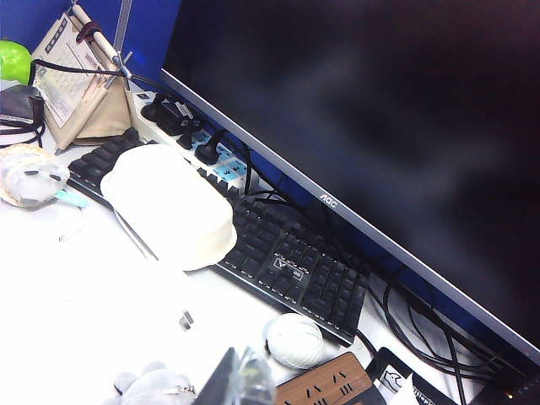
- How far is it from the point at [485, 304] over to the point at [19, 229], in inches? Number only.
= 21.0
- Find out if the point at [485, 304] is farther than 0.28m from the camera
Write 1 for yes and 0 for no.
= 1
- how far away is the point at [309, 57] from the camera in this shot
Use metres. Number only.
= 0.443
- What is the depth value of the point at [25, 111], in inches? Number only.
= 21.2
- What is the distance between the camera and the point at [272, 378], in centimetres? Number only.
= 43.0
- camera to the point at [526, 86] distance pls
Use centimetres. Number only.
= 35.2
